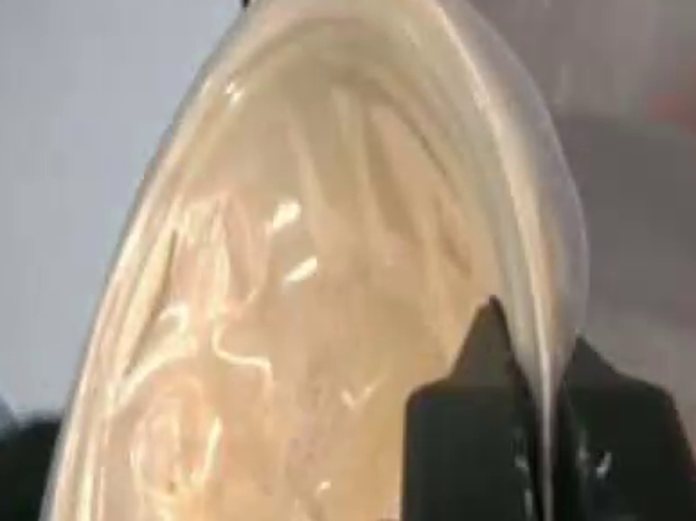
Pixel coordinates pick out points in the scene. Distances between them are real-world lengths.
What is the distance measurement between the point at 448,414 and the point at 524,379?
17 mm

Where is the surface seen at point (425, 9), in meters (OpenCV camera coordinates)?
(0.015, -0.035, 0.168)

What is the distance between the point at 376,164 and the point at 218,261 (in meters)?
0.05

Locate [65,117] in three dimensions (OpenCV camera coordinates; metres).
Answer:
(-1.058, -0.398, 3.515)

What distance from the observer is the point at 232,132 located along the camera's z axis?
0.722ft

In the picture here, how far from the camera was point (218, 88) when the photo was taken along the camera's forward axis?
0.728 ft

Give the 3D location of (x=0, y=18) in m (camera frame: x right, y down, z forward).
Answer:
(-1.361, -0.710, 3.722)

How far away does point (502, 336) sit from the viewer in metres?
0.14

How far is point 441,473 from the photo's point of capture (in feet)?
0.36

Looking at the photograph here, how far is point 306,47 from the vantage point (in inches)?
7.87

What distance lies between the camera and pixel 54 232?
3.30 meters

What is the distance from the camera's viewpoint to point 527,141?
0.477 feet

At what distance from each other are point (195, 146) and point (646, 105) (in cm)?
25.4

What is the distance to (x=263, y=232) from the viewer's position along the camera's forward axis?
0.709ft

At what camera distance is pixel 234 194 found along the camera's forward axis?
0.728 ft
